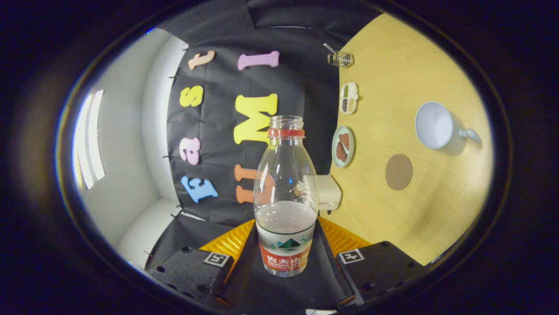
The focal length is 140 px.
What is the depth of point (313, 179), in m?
0.11
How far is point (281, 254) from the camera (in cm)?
10.7
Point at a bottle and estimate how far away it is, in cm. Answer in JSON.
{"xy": [285, 197], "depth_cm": 10.5}
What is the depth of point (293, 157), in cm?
10.7
